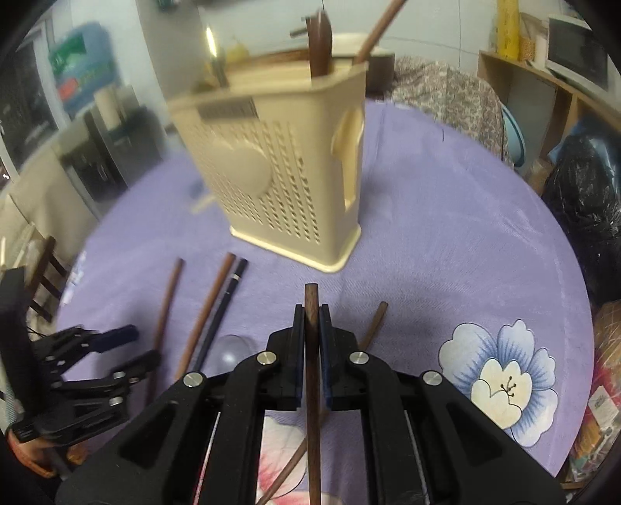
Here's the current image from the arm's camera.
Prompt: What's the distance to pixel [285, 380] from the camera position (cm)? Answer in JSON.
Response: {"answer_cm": 7}

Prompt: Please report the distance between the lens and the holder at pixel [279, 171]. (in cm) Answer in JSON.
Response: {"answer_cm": 14}

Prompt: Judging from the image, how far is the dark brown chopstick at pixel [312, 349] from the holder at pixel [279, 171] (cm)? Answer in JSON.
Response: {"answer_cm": 10}

